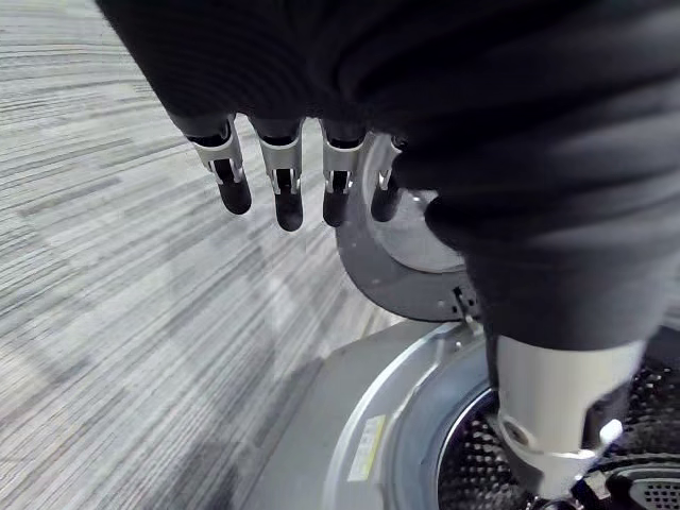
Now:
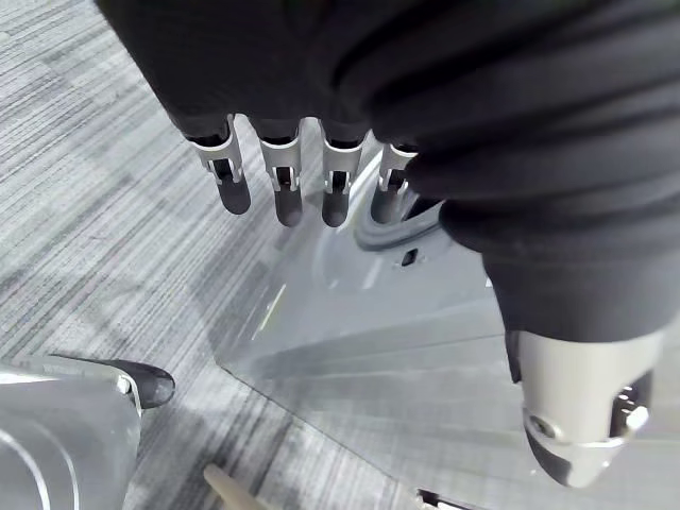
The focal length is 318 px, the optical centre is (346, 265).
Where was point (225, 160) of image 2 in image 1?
on the gripper
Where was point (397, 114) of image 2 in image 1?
on the gripper
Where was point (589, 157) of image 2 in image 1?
on the gripper
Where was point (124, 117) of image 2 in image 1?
[53, 314]
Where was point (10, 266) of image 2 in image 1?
out of view
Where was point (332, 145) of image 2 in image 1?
on the gripper
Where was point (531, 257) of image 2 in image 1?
on the gripper
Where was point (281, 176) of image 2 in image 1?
on the gripper
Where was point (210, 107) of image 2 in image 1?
on the gripper
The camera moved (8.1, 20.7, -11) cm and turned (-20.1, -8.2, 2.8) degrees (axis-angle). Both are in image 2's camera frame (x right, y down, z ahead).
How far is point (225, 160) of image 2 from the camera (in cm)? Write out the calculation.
Match in image 1: it moves with the camera, so can't triangulate
Depth ≈ 13.4 cm
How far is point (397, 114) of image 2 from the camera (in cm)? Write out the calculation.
Match in image 1: it moves with the camera, so can't triangulate
Depth ≈ 5.7 cm
